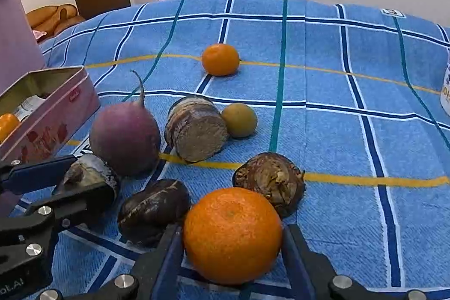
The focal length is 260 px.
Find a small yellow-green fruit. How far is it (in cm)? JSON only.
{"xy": [240, 120], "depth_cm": 18.9}
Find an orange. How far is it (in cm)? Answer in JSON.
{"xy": [231, 230], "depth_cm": 10.5}
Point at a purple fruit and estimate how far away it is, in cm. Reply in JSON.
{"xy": [124, 133], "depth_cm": 15.3}
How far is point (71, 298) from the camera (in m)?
0.066
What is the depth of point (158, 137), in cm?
17.3
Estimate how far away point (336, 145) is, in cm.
18.3
